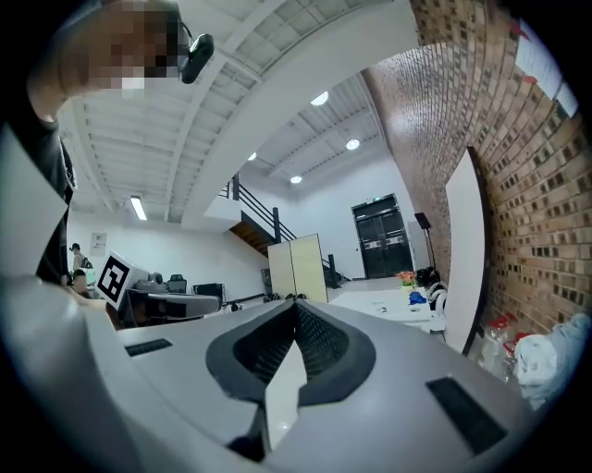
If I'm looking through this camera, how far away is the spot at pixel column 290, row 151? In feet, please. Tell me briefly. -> Its depth is about 19.2 ft.
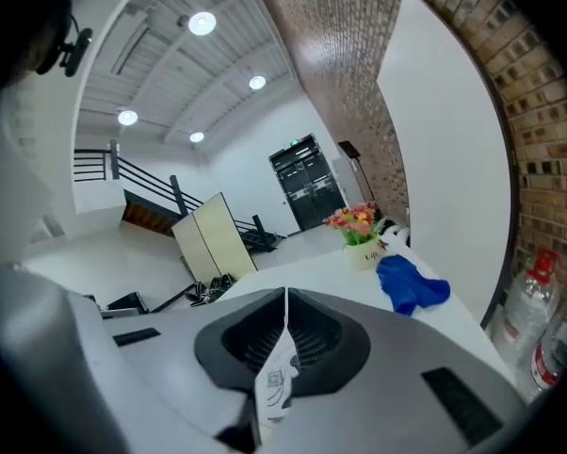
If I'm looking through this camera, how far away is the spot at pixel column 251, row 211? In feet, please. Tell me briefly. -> Its depth is about 19.4 ft.
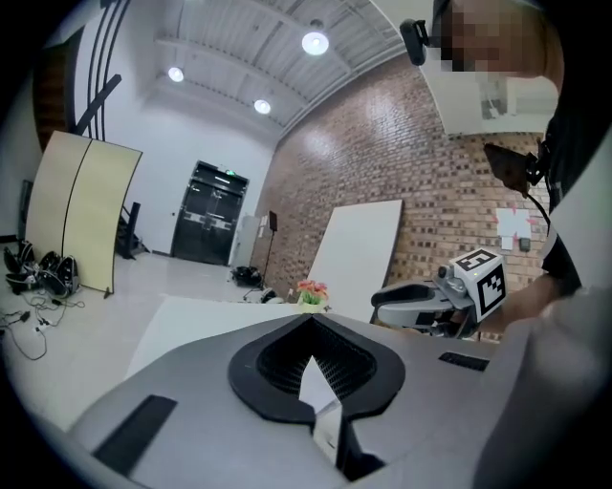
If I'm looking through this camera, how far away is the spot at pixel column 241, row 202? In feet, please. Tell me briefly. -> Its depth is about 16.3 ft.
